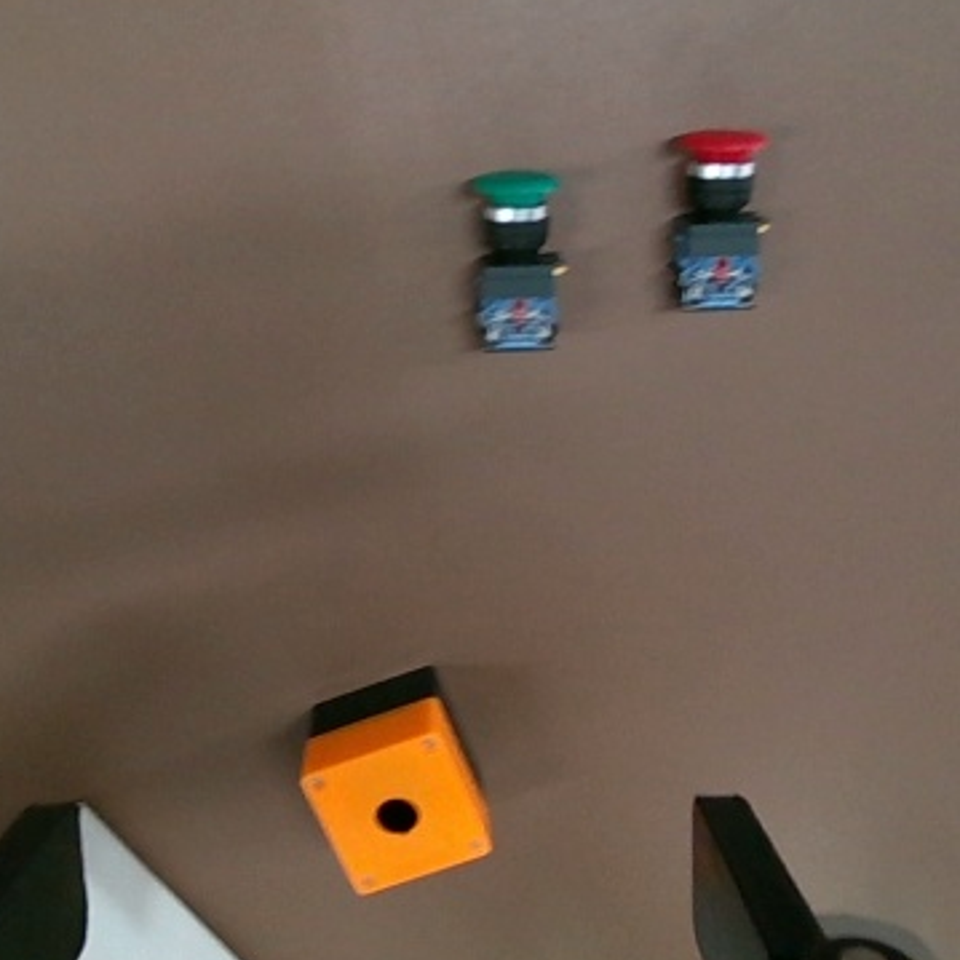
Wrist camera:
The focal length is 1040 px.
In reality, the orange box is 7.9 centimetres wide.
Measured in 3D, the distance from the green-capped button seen at (514, 188) to the red-capped button seen at (709, 143) is 8.8 centimetres.
The green-capped button seen at (514, 188) is at a depth of 45.1 centimetres.
